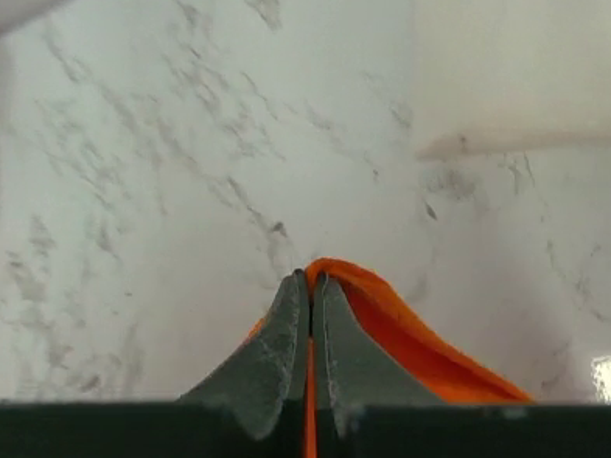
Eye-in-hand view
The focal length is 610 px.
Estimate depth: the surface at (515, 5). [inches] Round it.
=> 16 in
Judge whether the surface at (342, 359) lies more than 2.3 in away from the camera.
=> yes
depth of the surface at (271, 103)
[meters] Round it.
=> 0.54 m
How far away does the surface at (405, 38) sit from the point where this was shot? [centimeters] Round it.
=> 50 cm
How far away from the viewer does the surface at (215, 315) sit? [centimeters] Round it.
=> 54 cm
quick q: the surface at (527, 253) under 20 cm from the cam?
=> no
